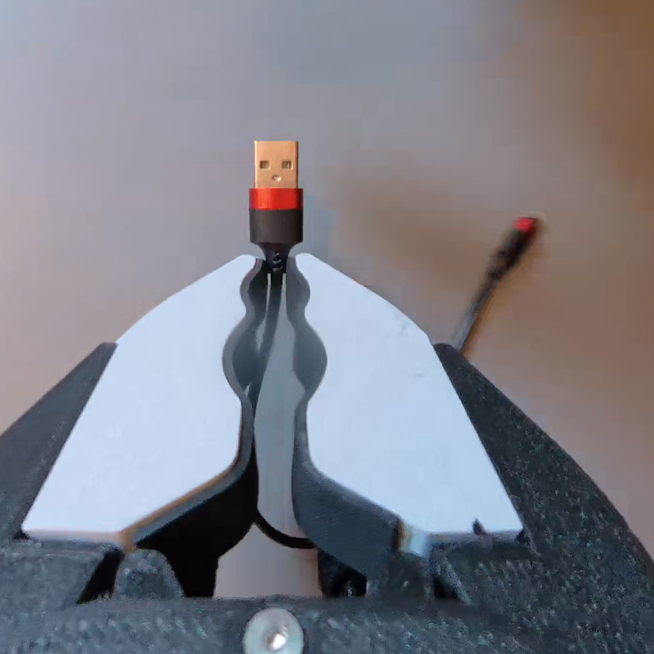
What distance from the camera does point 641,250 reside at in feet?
0.760

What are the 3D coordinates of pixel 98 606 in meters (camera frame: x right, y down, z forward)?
(-0.024, 0.029, 0.052)

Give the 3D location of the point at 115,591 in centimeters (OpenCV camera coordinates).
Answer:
(-2.5, 3.0, 5.8)

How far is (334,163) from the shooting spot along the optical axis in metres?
0.185

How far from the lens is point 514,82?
8.13 inches

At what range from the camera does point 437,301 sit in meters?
0.203

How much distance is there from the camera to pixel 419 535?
0.219 feet

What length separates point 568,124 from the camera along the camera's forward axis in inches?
8.49

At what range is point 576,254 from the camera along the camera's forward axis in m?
0.221

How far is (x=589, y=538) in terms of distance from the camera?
2.72 inches

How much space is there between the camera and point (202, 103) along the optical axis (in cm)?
16.8

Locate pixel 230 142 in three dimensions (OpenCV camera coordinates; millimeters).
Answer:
(-35, -66, 173)
